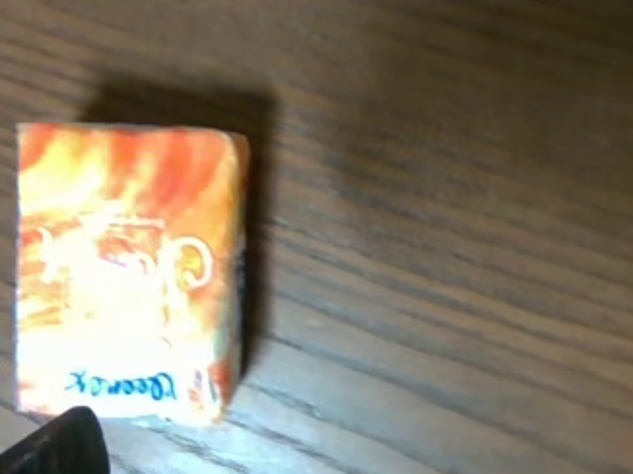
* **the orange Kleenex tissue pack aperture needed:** 5 cm
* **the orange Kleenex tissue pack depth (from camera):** 15 cm
